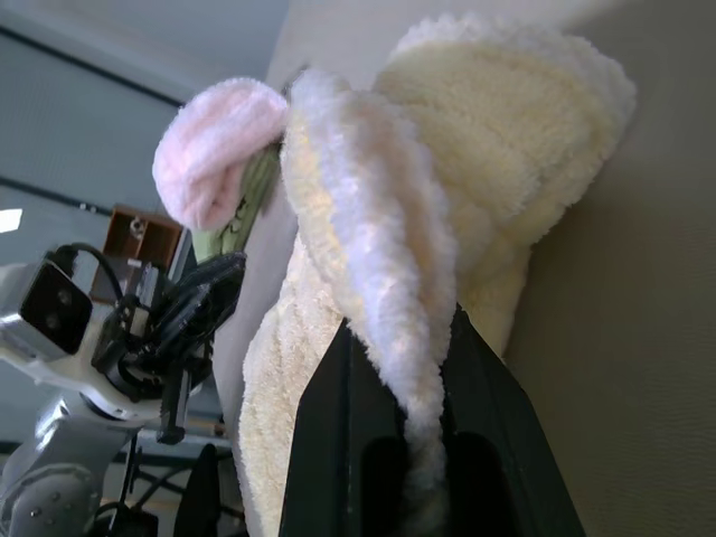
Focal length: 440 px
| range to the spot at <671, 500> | 3 in |
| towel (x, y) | <386, 291> |
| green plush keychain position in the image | can't see any green plush keychain |
